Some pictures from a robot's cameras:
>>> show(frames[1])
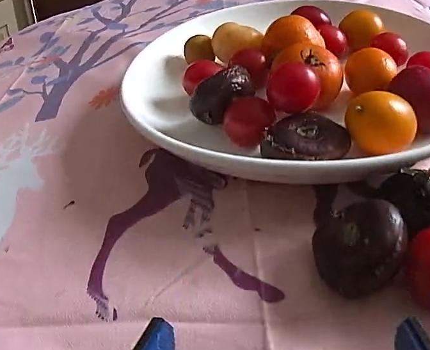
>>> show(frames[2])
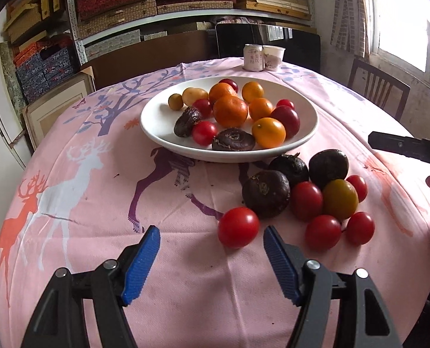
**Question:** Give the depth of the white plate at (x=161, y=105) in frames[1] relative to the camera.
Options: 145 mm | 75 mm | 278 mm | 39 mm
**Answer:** 278 mm

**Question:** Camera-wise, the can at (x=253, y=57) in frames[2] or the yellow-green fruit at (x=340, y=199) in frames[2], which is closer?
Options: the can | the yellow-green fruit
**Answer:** the yellow-green fruit

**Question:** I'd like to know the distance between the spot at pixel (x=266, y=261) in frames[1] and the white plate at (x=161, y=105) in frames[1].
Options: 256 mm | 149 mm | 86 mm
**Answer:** 149 mm

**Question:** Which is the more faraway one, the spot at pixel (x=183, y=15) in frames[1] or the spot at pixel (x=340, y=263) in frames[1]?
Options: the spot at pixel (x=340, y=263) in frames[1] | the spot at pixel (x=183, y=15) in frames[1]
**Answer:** the spot at pixel (x=183, y=15) in frames[1]

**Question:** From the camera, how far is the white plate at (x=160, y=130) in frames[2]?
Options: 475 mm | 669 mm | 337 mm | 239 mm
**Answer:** 239 mm

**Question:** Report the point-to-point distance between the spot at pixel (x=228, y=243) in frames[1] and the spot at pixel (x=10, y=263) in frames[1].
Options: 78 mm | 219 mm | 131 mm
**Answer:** 131 mm

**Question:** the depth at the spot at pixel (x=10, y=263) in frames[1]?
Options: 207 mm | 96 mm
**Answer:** 207 mm

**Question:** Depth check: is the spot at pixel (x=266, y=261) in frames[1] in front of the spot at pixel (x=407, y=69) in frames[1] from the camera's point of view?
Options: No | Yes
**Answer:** Yes

